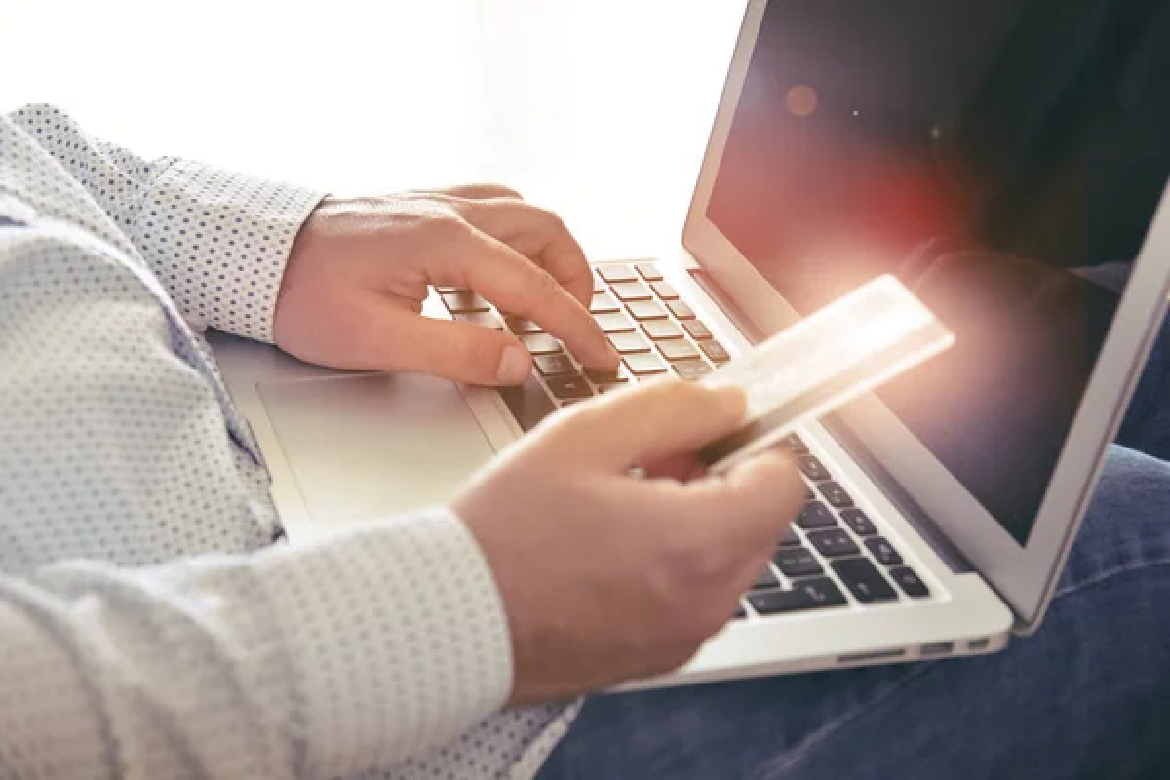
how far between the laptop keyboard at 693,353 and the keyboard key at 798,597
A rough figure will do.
0.15 m

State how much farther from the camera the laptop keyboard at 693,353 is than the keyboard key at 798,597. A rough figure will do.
0.13 m

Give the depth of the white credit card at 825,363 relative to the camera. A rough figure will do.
0.53 m

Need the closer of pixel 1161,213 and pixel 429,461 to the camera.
pixel 1161,213

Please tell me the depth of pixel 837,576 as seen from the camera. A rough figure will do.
0.60 m

